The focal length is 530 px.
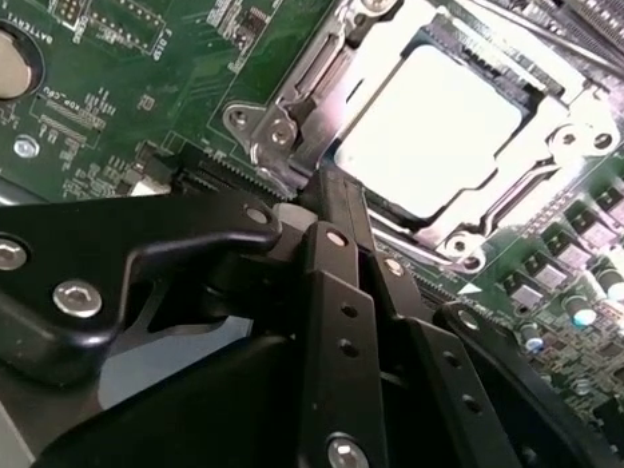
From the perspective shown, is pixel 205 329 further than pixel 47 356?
Yes

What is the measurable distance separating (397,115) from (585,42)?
2.08 inches

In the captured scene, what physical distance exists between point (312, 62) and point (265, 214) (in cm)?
5.3

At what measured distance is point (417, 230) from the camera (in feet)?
0.57

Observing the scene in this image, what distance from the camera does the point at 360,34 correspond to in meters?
0.14

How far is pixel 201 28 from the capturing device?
0.476 feet

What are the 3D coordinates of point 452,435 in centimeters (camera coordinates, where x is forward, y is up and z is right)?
(7.5, -2.8, 2.0)

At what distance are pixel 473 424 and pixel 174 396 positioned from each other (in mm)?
43

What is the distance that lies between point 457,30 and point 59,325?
0.400 feet

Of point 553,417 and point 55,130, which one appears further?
point 55,130

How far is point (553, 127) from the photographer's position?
153 millimetres

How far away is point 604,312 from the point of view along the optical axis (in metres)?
0.20

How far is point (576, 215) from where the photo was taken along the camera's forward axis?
0.580 feet

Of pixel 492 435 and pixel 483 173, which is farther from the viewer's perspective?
pixel 483 173

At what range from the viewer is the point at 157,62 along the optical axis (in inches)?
5.92

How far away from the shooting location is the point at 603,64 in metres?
0.15

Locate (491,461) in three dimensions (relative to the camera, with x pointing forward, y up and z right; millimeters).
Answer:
(72, -31, 24)

